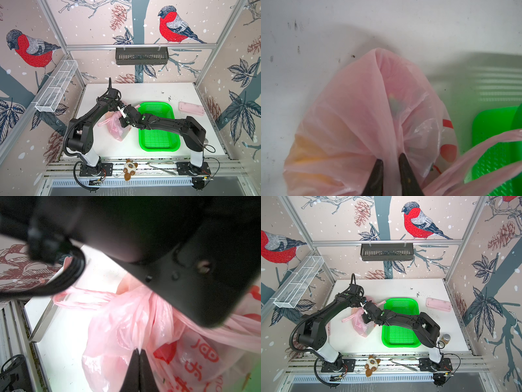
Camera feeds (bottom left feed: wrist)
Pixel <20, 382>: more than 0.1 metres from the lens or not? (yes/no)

yes

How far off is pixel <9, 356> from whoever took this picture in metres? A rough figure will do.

0.33 metres or so.

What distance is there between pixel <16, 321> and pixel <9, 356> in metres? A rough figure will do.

Around 0.09 metres.

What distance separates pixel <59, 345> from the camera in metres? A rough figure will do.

Approximately 0.28 metres.

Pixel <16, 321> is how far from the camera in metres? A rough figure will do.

I'd say 0.37 metres.

